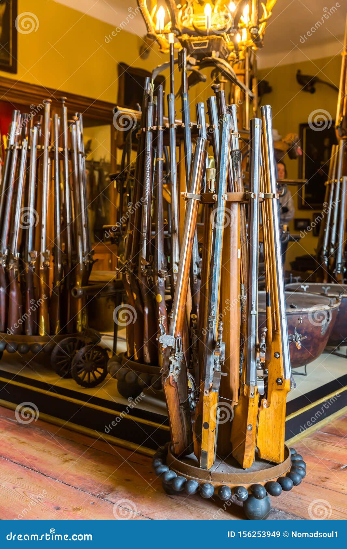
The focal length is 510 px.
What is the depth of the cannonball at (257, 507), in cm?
159.5
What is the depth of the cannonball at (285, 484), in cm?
162.0
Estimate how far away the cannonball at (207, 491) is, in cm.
156.3
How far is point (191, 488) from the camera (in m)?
1.57
